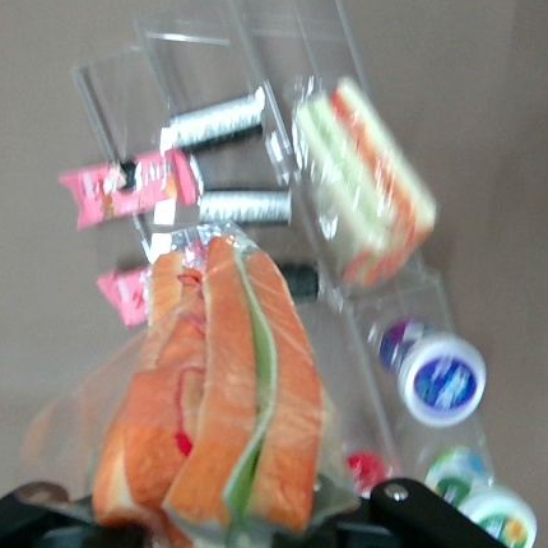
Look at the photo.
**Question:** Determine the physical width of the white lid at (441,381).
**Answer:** 2.2 inches

